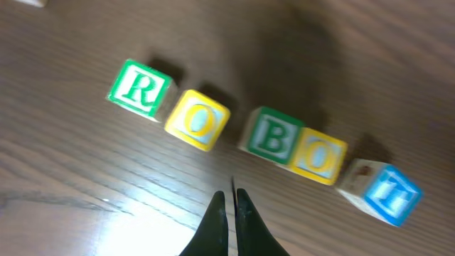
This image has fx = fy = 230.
From the camera's view, which side of the yellow cube at [316, 162] should I push, right or left, to slide it away from the block at [200, 116]?
(A) left
(B) right
Answer: A
Using only one horizontal arrow key, which one, right or left, walks a crosshair from the block at [200, 116] onto the yellow cube at [316, 162]?
(A) left
(B) right
Answer: B
If the image is revealed gradually from the bottom up, which of the yellow cube at [316, 162] or the block at [200, 116] appears last?
(A) the yellow cube
(B) the block
Answer: B
